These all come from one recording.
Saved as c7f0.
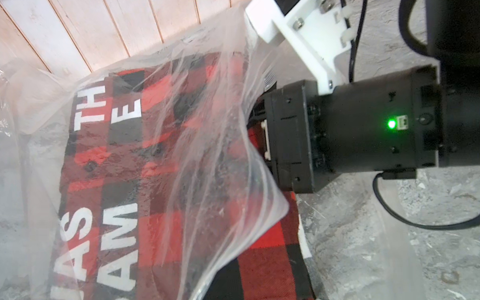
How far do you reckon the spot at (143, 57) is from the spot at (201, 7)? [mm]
135 mm

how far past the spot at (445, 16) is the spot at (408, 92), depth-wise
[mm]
36 mm

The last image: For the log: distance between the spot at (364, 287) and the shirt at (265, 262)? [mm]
125 mm

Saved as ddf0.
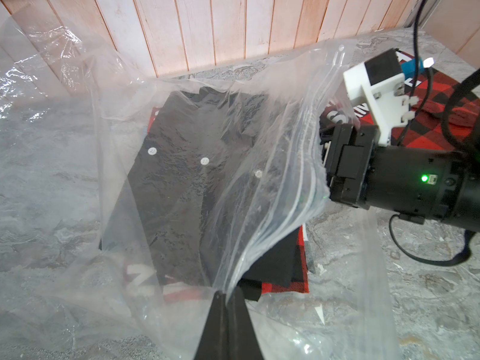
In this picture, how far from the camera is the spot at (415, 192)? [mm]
169 mm

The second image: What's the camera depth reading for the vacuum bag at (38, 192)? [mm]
310 mm

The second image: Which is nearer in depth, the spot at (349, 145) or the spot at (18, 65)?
the spot at (349, 145)

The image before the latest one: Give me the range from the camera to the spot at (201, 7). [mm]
504 mm

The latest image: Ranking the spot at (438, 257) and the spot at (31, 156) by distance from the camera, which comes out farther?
the spot at (31, 156)

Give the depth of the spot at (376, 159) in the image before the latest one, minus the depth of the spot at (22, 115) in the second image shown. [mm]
-216 mm

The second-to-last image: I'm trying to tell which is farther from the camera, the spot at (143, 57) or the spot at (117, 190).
the spot at (143, 57)

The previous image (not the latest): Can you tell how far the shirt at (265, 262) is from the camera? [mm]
198 mm

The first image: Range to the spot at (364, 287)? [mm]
267 mm

